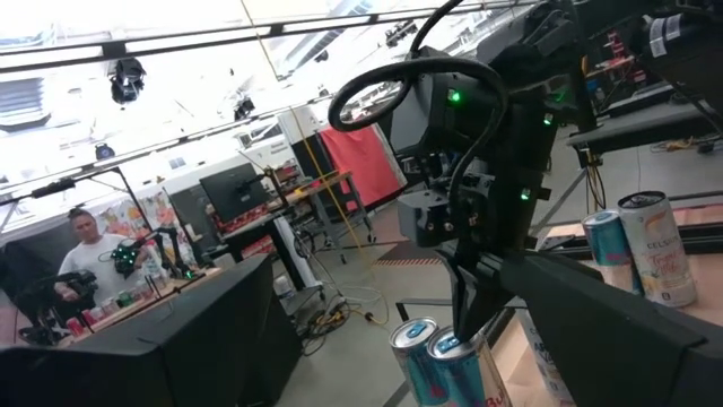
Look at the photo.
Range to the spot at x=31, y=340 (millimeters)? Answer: Its depth is about 2465 mm.
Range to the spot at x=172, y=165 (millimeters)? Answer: 4573 mm.
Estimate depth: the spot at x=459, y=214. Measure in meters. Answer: It's 0.270 m away.
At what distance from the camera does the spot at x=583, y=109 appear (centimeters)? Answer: Looks like 103.5 cm.
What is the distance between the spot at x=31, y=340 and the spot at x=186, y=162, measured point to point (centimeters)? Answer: roughly 265.5 cm
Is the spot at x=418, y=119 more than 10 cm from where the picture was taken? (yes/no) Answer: yes
